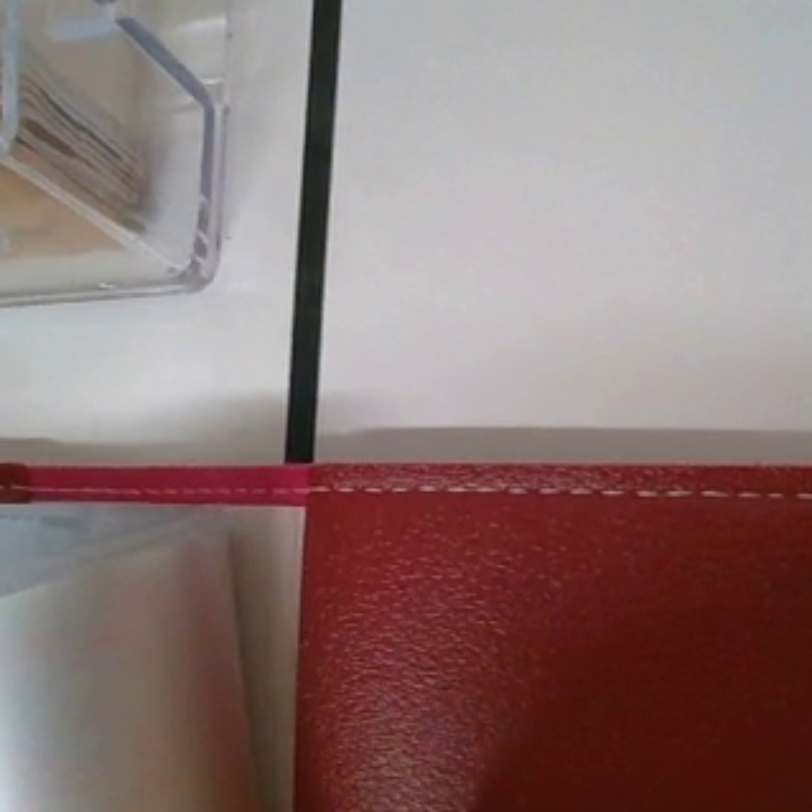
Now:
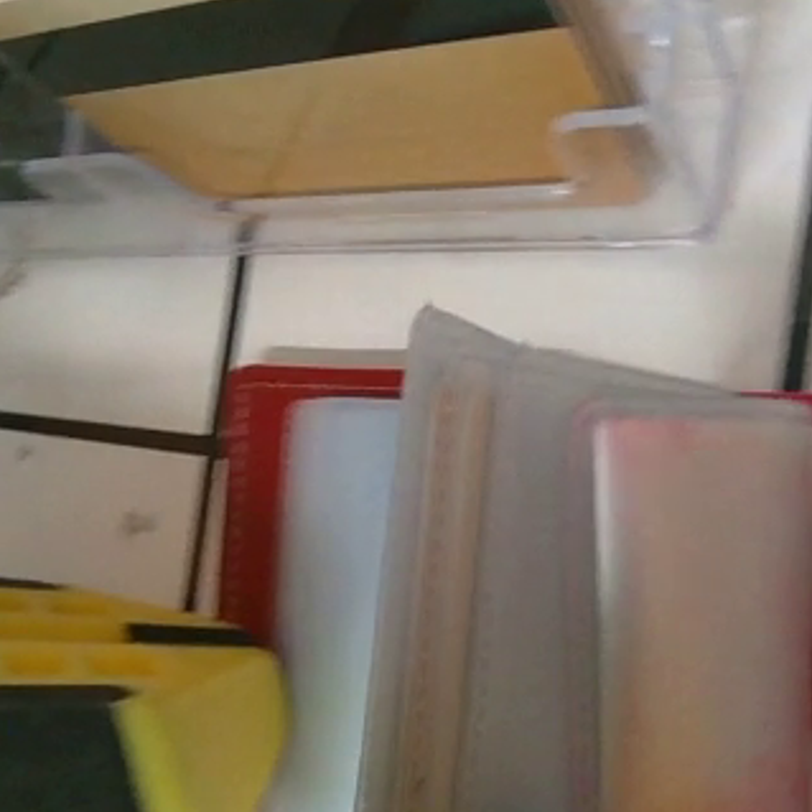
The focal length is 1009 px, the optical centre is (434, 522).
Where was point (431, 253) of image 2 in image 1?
out of view
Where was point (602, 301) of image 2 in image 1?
[104, 361]
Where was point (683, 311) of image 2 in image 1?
[185, 368]
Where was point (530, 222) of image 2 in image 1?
[28, 271]
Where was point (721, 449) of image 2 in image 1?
[144, 555]
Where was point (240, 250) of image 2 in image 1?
out of view
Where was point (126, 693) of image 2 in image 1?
out of view
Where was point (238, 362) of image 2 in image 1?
out of view
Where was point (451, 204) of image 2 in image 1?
out of view
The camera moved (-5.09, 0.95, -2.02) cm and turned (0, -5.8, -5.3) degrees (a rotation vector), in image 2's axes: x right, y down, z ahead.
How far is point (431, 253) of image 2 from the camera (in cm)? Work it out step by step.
In image 1: out of view, so can't triangulate
Estimated depth ~ 16.4 cm
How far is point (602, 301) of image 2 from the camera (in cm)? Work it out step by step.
In image 1: (104, 361)
Lens distortion: small
Without the rotation = (104, 361) rotated by (0, 5.8, 5.3) degrees = (229, 341)
Disparity in x = 229 - 602 = -373 px
Pixels from centre = 229 - 434 = -205 px
Depth = (focal length * move right - pixels from centre * move ahead) / disparity = (1009 * (-5.09) - (-205) * (-2.02)) / (-373) = (-5135.81 - 414.1) / (-373) = -5549.91 / (-373) = 14.9 cm
